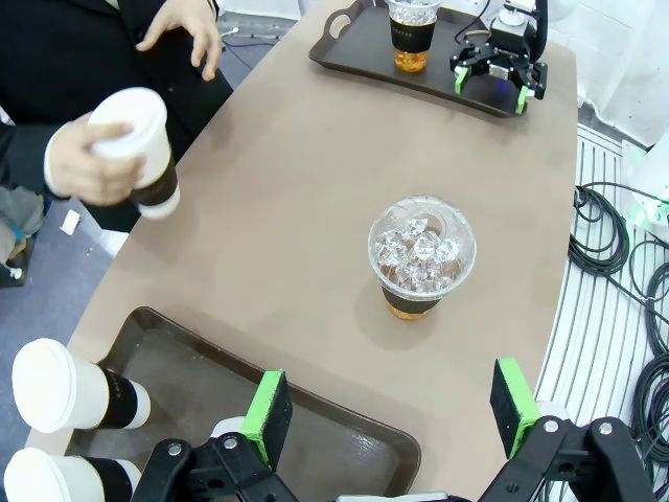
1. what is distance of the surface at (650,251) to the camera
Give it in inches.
Approximately 22.6 inches.
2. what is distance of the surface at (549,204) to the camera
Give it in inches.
Approximately 18.9 inches.
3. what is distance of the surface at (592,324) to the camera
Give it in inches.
Approximately 21.5 inches.
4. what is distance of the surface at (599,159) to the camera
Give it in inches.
Approximately 26.2 inches.
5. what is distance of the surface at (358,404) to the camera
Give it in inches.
Approximately 15.8 inches.
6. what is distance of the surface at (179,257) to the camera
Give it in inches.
Approximately 19.4 inches.
